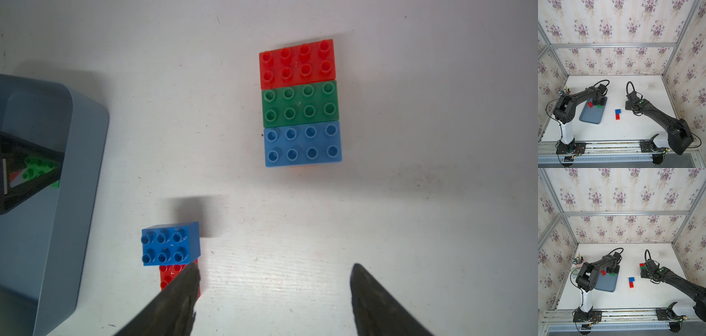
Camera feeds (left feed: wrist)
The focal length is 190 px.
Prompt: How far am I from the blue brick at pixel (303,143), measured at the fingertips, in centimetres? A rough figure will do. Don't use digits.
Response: Ten centimetres

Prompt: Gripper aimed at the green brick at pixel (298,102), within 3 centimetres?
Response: Nope

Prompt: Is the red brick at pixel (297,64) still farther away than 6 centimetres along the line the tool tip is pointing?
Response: Yep

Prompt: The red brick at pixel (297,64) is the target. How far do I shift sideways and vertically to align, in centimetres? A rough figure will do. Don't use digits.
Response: Right: two centimetres / up: nine centimetres

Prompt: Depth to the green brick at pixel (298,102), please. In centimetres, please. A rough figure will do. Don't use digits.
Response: Sixteen centimetres

